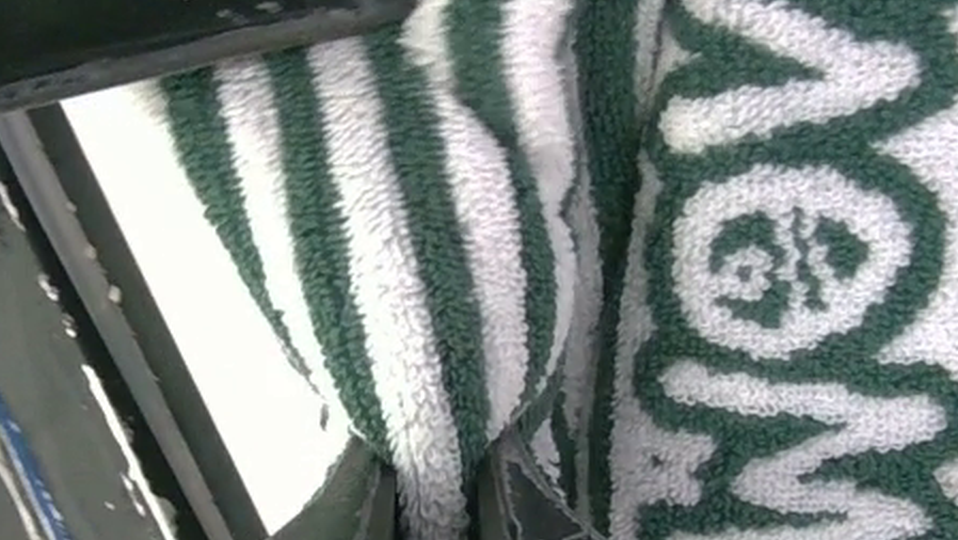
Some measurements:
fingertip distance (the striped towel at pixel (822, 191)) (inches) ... 2.9
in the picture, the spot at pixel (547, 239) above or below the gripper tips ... above
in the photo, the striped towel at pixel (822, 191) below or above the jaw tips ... above
